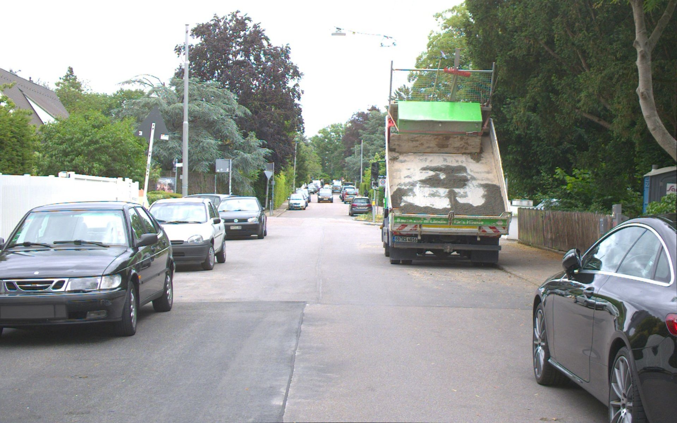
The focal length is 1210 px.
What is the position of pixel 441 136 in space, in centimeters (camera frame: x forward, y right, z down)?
(2698, 235, -158)

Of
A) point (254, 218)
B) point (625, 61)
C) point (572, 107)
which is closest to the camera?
point (625, 61)

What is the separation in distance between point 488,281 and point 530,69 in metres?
8.91

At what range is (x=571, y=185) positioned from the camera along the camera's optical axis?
108 feet

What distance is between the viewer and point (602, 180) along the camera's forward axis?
30220 millimetres

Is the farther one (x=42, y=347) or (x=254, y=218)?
(x=254, y=218)

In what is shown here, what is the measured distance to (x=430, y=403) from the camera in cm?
905

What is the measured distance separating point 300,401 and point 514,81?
20.3 meters

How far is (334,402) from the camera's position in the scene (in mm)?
8986

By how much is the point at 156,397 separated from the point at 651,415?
13.2ft

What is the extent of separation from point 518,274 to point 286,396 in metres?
14.9

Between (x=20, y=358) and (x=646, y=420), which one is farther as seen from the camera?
(x=20, y=358)

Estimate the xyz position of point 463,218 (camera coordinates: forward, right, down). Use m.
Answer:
(24.33, 2.57, 0.22)

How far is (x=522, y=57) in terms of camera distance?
93.3ft

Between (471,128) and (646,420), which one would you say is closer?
(646,420)

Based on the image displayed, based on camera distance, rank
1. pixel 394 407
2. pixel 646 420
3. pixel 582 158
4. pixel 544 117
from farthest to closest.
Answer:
1. pixel 582 158
2. pixel 544 117
3. pixel 394 407
4. pixel 646 420

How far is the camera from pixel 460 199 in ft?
84.2

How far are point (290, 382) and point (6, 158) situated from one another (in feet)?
48.8

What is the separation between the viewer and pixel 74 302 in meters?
12.0

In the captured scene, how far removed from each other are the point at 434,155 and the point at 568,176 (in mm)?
5264

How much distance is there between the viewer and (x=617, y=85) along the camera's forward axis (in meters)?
23.8

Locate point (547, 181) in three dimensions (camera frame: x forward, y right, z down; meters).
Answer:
(32.53, 5.67, -0.70)

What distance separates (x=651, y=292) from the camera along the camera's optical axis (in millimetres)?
7204
